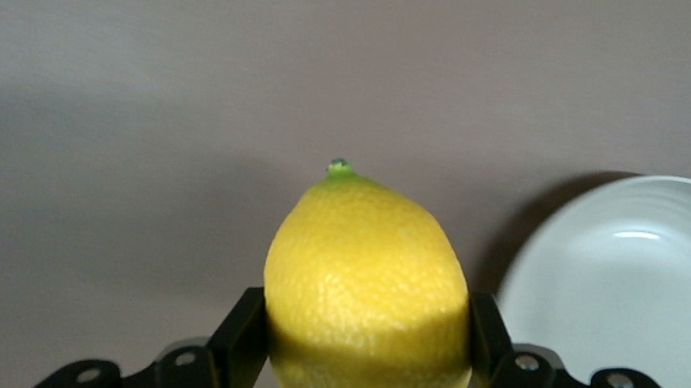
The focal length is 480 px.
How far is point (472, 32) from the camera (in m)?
0.271
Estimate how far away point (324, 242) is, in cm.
13.0
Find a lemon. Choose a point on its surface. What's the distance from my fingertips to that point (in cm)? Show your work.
Where the fingertips would meet: at (369, 324), depth ≈ 16.4 cm
Lemon: at (366, 287), depth ≈ 12.0 cm
Forward = object depth − fingertip depth = 12.0 − 16.4 = -4.4 cm
Right of the fingertips ≈ 0.2 cm
Down from the fingertips ≈ -2.6 cm
Straight-line distance = √(forward² + right² + down²) = √((-4.4)² + 0.2² + (-2.6)²) = 5.1 cm
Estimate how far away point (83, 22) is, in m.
0.244
